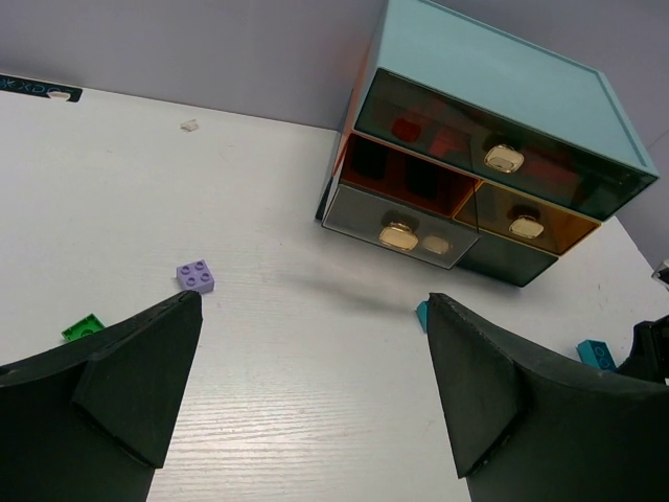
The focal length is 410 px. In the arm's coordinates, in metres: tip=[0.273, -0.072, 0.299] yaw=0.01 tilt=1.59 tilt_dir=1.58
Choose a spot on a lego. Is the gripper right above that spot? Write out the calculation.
Lego: pixel (193, 276)
Where the gripper would land: (221, 474)
Gap right in the image ~ -0.063 m
Gap up in the image ~ 0.187 m
Image right, in the arm's axes = (cos(yaw), sin(yaw)) = (cos(0.01), sin(0.01)) = (1.000, 0.010)
Image up, in the arm's axes = (-sin(yaw), cos(yaw)) = (-0.010, 1.000)
Move = gap right * image right + gap up * image up = -0.063 * (1.000, 0.010) + 0.187 * (-0.010, 1.000) = (-0.065, 0.186) m
Target = tip + move = (0.273, -0.072) + (-0.065, 0.186) = (0.208, 0.114) m
Length of the move = sqrt((-0.065)**2 + 0.186**2) = 0.197 m
Lined up (within 0.02 m)? 0.197 >= 0.02, so no
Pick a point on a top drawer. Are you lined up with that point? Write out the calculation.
Top drawer: pixel (433, 124)
Where the gripper would land: (221, 474)
Gap right in the image ~ 0.147 m
Gap up in the image ~ 0.301 m
Image right, in the arm's axes = (cos(yaw), sin(yaw)) = (cos(0.01), sin(0.01)) = (1.000, 0.010)
Image up, in the arm's axes = (-sin(yaw), cos(yaw)) = (-0.010, 1.000)
Move = gap right * image right + gap up * image up = 0.147 * (1.000, 0.010) + 0.301 * (-0.010, 1.000) = (0.144, 0.302) m
Target = tip + move = (0.273, -0.072) + (0.144, 0.302) = (0.417, 0.230) m
Length of the move = sqrt(0.144**2 + 0.302**2) = 0.335 m
Lined up (within 0.02 m)? 0.335 >= 0.02, so no
